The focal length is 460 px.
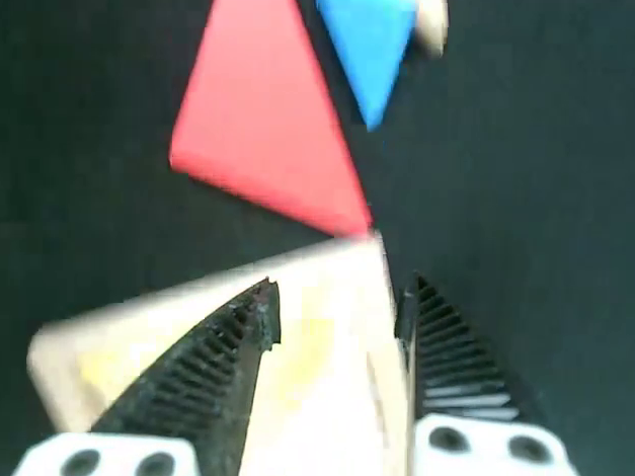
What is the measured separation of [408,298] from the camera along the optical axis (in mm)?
121

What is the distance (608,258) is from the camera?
0.189 m

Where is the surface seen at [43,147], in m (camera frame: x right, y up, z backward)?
(-0.085, 0.028, -0.141)

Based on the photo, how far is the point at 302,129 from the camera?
15.2 centimetres

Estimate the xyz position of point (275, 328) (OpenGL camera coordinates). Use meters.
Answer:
(-0.011, -0.025, -0.126)

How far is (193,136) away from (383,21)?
0.069 meters

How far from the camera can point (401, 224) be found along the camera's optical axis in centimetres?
17.0

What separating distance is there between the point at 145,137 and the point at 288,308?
0.248ft

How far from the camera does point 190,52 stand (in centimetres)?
14.0

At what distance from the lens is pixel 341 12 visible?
140 millimetres

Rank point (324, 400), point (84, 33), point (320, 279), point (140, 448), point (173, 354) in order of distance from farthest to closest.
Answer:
point (324, 400), point (320, 279), point (84, 33), point (173, 354), point (140, 448)

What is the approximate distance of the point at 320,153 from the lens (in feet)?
0.508

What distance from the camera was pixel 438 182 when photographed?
16.8cm

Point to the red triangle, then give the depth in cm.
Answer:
(261, 126), 14.9 cm

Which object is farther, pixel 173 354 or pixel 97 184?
pixel 97 184

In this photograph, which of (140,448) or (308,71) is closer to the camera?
(140,448)

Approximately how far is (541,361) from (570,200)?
0.228 feet

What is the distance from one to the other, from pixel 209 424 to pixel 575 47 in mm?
169
